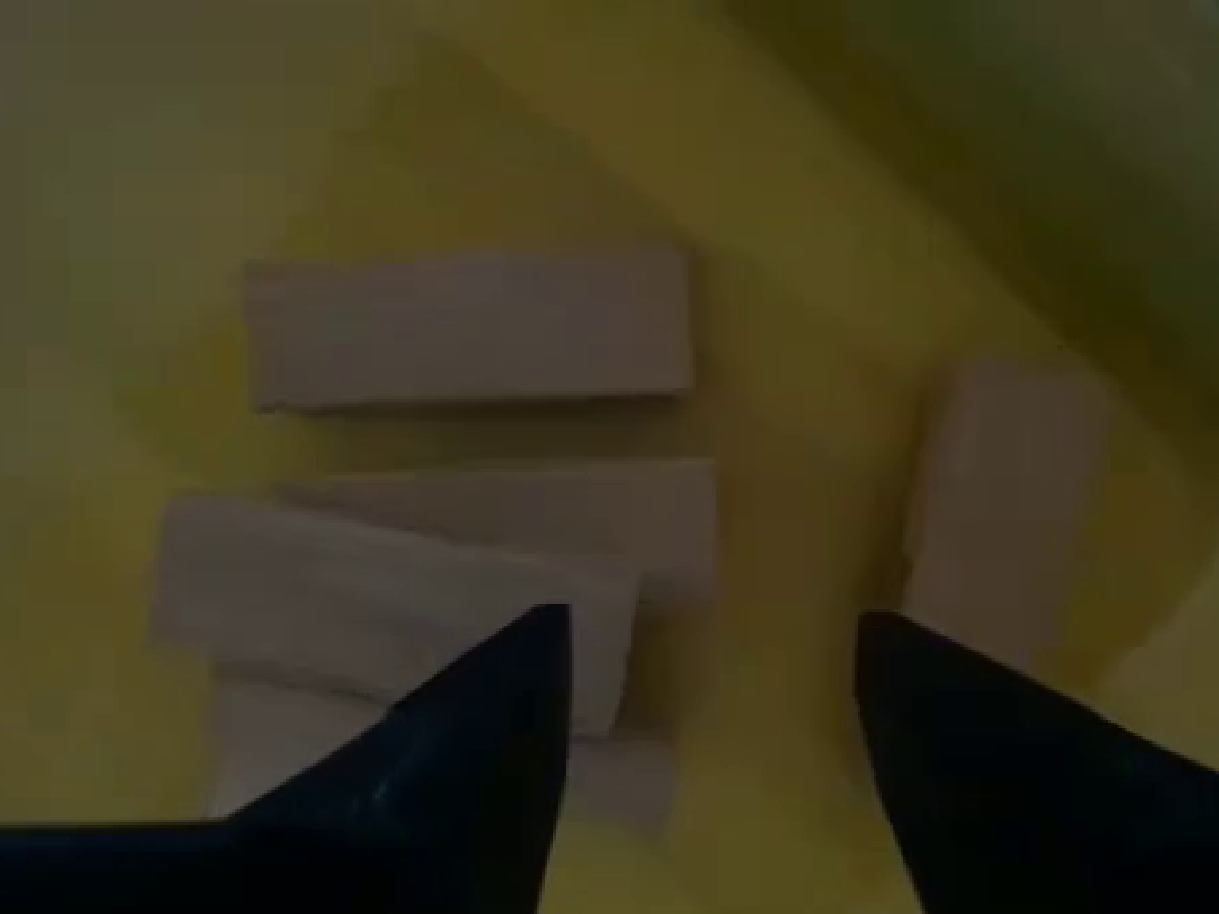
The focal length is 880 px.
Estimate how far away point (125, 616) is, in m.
0.17
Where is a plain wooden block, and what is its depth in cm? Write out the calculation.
Position in the image: (484, 324)
Edge pixels: (252, 336), (689, 319)
Size in pixels = √((689 − 252)² + (336 − 319)²) = 437 px
Real size ≈ 7.3 cm
Distance from the camera = focal length × real size / size in pixels = 880 × 7.3 / 437 = 14.7 cm
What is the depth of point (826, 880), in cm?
16.1
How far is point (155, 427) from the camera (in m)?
0.17
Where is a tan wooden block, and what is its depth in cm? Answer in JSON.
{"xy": [616, 510], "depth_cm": 14.0}
